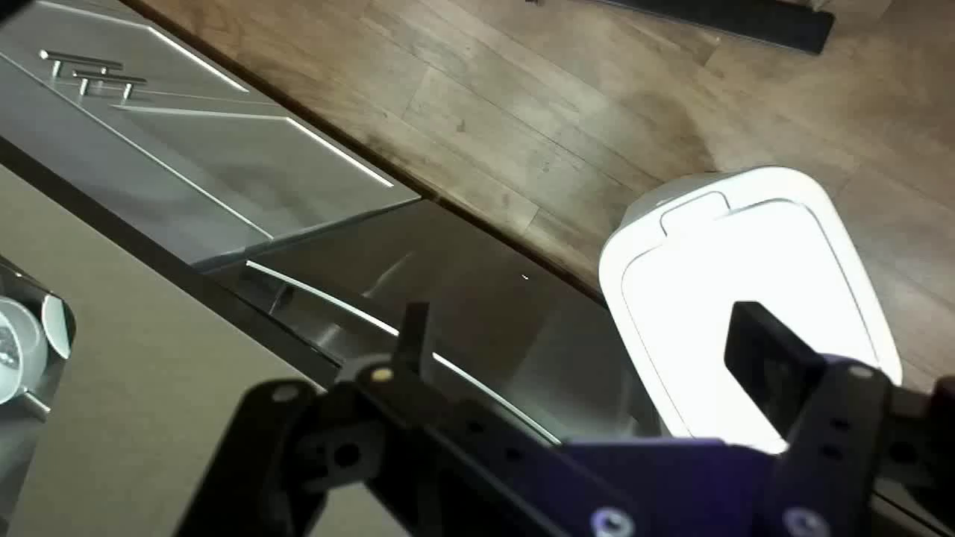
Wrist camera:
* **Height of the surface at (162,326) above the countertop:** 0.000 metres
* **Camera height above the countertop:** 0.462 metres
